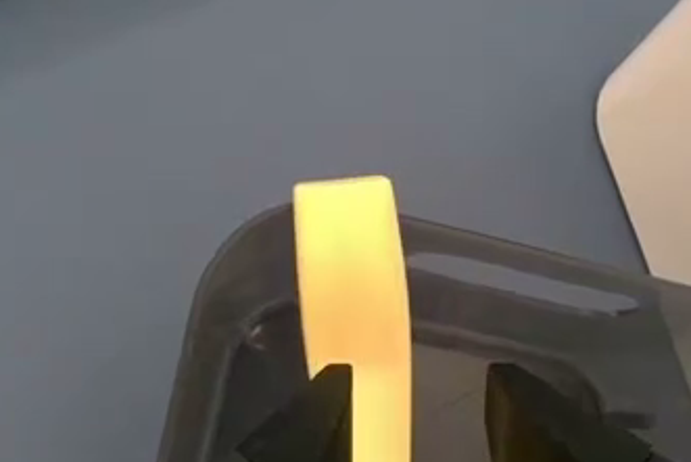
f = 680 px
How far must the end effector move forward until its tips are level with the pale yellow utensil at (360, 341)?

1.2 cm.

